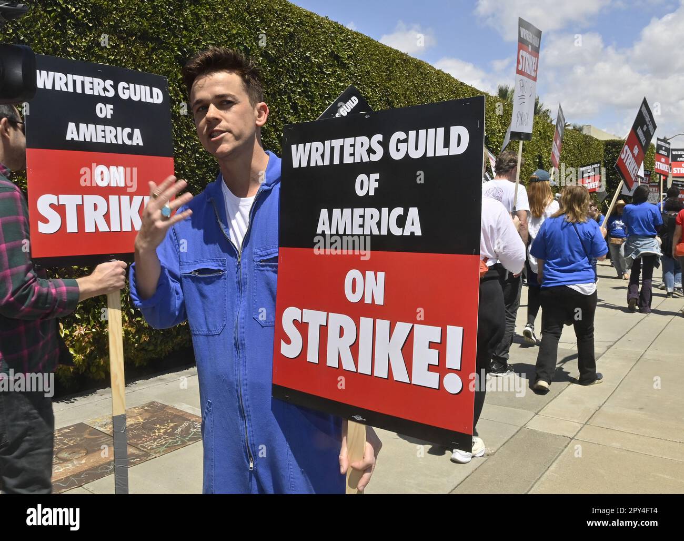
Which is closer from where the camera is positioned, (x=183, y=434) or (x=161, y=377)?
(x=183, y=434)

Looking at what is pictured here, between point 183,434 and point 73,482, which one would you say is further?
point 183,434

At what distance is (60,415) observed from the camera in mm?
4738

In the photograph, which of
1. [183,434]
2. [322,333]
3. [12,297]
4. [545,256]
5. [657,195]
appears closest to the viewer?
[322,333]

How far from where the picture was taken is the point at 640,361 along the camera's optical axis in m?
6.77

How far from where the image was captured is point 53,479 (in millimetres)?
3576

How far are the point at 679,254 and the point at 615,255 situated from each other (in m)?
4.85

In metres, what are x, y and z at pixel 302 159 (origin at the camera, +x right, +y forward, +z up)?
(-0.13, 1.79, 0.36)

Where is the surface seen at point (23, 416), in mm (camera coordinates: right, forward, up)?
(-1375, 2361, -632)

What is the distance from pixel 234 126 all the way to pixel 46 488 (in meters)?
1.81

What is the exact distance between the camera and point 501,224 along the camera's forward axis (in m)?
4.21

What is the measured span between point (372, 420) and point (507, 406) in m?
4.01

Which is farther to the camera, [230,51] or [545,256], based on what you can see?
[545,256]

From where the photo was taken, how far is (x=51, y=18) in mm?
4645

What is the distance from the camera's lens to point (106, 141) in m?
3.00

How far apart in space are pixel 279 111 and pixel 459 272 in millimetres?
5895

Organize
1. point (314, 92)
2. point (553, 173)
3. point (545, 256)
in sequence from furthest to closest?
point (553, 173) > point (314, 92) > point (545, 256)

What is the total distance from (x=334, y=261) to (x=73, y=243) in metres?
1.80

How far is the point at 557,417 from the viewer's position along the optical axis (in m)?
4.93

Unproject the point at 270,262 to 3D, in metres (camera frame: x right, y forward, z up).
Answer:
(-0.24, 1.86, 0.03)

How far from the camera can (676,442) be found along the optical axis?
4.36 metres

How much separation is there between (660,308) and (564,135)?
10.3 meters

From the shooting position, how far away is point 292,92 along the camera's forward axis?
699 centimetres
